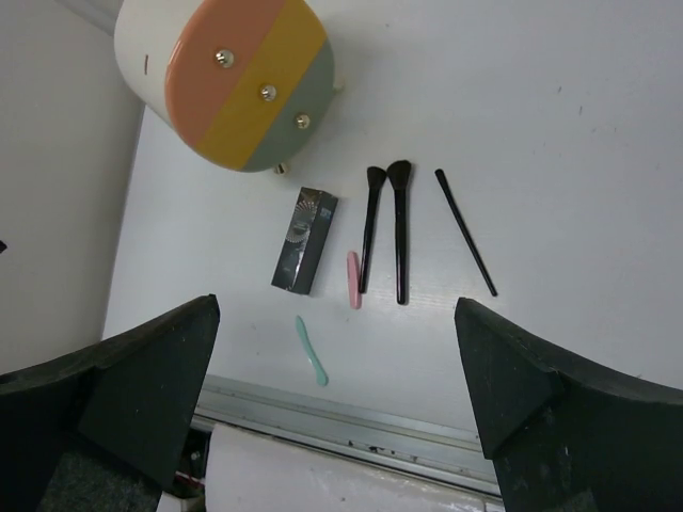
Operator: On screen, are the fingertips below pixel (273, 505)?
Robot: no
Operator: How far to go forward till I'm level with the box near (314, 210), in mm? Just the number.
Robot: 334
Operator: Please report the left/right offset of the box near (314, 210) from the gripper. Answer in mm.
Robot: left: 47
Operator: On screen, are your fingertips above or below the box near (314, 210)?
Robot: below
